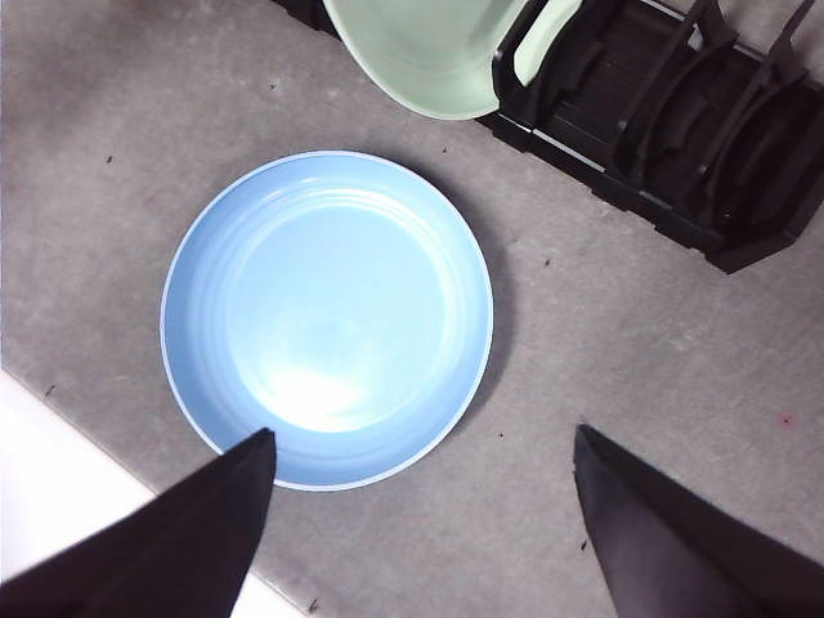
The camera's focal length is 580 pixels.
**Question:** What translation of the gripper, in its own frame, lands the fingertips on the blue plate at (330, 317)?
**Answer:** left: 5.8 cm; down: 6.5 cm; forward: 23.1 cm

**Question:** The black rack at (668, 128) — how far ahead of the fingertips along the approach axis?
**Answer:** approx. 24.4 cm

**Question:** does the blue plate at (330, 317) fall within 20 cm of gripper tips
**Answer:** no

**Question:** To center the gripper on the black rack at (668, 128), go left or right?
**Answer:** right

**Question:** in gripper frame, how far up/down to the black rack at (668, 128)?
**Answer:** up: 4.7 cm

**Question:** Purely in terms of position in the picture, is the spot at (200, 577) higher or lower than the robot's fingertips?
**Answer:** lower

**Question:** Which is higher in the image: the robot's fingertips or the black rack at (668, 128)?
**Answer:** the black rack at (668, 128)

